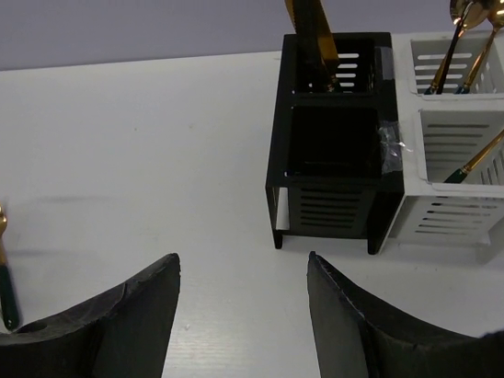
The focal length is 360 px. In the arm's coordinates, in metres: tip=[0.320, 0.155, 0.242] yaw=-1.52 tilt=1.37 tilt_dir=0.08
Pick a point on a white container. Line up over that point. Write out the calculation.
White container: at (483, 211)
Where the gripper would land: (285, 351)
Gap right in the image ≈ 0.174 m
Gap up in the image ≈ 0.093 m
Image right, in the arm's axes = (cos(yaw), sin(yaw)) = (cos(-1.52), sin(-1.52)) = (0.051, -0.999)
Image up, in the arm's axes = (-sin(yaw), cos(yaw)) = (0.999, 0.051)
Move = gap right · image right + gap up · image up = 0.174 · (0.051, -0.999) + 0.093 · (0.999, 0.051) = (0.102, -0.169) m
Goal = tip + move = (0.320, 0.155) + (0.102, -0.169) = (0.422, -0.014) m
Distance to move = √(0.102² + (-0.169)²) = 0.197 m
Lined up before the move (within 0.02 m)? 0.197 ≥ 0.02, so no
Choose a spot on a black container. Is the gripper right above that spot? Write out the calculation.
Black container: at (326, 151)
Where the gripper would land: (285, 351)
Gap right in the image ≈ 0.054 m
Gap up in the image ≈ 0.187 m
Image right, in the arm's axes = (cos(yaw), sin(yaw)) = (cos(-1.52), sin(-1.52)) = (0.051, -0.999)
Image up, in the arm's axes = (-sin(yaw), cos(yaw)) = (0.999, 0.051)
Move = gap right · image right + gap up · image up = 0.054 · (0.051, -0.999) + 0.187 · (0.999, 0.051) = (0.190, -0.044) m
Goal = tip + move = (0.320, 0.155) + (0.190, -0.044) = (0.510, 0.111) m
Distance to move = √(0.190² + (-0.044)²) = 0.195 m
Lined up (within 0.02 m)? 0.195 ≥ 0.02, so no
